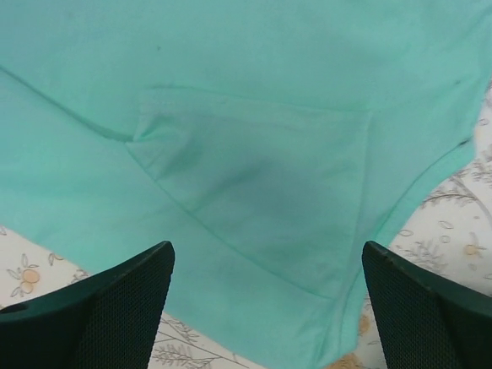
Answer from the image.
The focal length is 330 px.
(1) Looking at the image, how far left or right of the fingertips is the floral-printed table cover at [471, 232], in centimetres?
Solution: Right: 15.7 centimetres.
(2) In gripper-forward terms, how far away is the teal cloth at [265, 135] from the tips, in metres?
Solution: Around 0.113 metres.
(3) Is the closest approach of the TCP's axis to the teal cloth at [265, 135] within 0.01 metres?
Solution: No.
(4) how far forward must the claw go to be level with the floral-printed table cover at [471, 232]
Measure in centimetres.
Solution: Around 6.7 centimetres.
